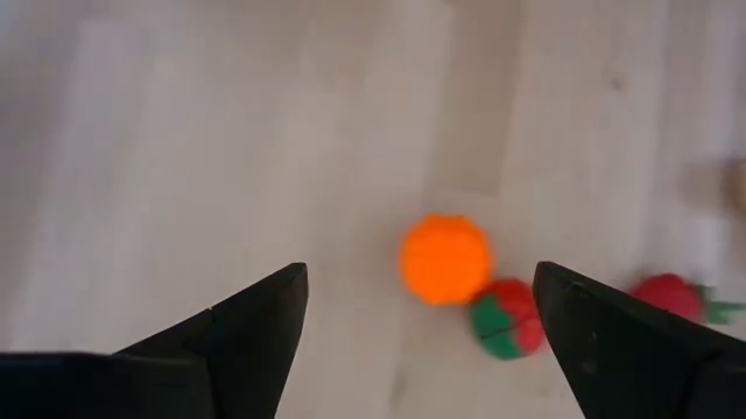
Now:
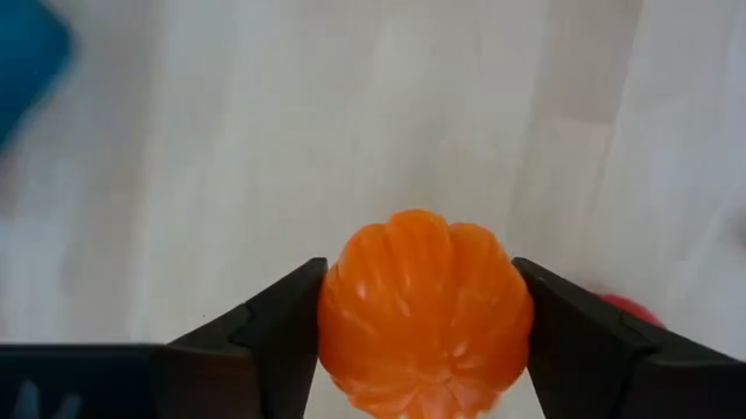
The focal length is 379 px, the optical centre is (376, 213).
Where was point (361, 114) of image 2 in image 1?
[271, 183]
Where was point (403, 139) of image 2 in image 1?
[311, 207]
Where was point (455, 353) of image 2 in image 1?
moved
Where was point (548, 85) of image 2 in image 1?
[444, 162]
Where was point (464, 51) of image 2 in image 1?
[369, 128]
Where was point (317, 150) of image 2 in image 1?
[225, 217]
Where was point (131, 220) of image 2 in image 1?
[11, 288]
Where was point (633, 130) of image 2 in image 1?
[519, 204]
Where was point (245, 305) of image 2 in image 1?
on the gripper
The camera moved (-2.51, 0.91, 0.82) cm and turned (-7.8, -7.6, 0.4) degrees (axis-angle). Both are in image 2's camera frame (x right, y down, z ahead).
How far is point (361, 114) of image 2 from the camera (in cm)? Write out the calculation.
Same point in image 1: (271, 183)
Lens distortion: small
Without the rotation = (271, 183) rotated by (7.8, 7.6, -0.4) degrees = (322, 132)
Disparity in x = 322 - 361 = -39 px
Pixels from centre = 322 - 376 = -54 px
Depth = (focal length · move right - pixels from centre · move ahead) / disparity = (379 · (-2.51) - (-54) · 0.82) / (-39) = (-951.29 - (-44.28)) / (-39) = -907.01 / (-39) = 23.3 cm
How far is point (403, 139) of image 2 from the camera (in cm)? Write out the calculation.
Same point in image 1: (311, 207)
Lens distortion: small
Without the rotation = (311, 207) rotated by (7.8, 7.6, -0.4) degrees = (361, 156)
Disparity in x = 361 - 403 = -42 px
Pixels from centre = 361 - 376 = -15 px
Depth = (focal length · move right - pixels from centre · move ahead) / disparity = (379 · (-2.51) - (-15) · 0.82) / (-42) = (-951.29 - (-12.3)) / (-42) = -938.99 / (-42) = 22.4 cm
